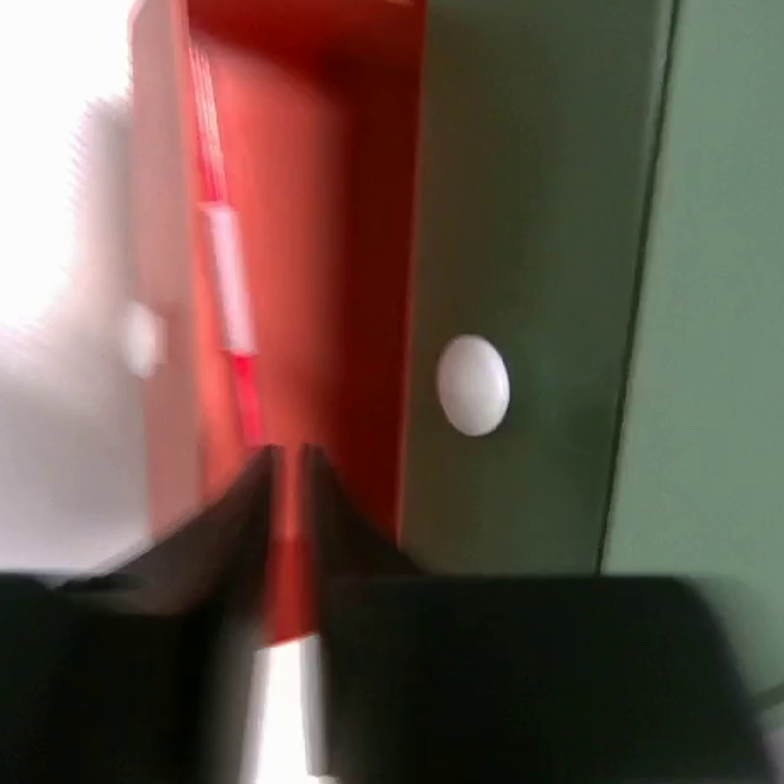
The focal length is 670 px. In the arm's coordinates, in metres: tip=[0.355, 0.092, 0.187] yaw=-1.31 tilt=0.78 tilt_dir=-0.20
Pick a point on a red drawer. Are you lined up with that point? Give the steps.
Red drawer: at (336, 188)
Spot straight below the gripper: (150, 348)
Offset right in the image ~ 0.054 m
Offset up in the image ~ 0.066 m
Image right, in the arm's axes = (cos(yaw), sin(yaw)) = (cos(-1.31), sin(-1.31)) = (0.258, -0.966)
Image up, in the arm's axes = (-sin(yaw), cos(yaw)) = (0.966, 0.258)
Move = offset right * image right + offset up * image up = 0.054 * (0.258, -0.966) + 0.066 * (0.966, 0.258) = (0.078, -0.035) m
New position = tip + move = (0.355, 0.092) + (0.078, -0.035) = (0.433, 0.057) m
Distance to move = sqrt(0.078**2 + (-0.035)**2) = 0.085 m
Lined up (within 0.02 m)? 0.085 >= 0.02, so no
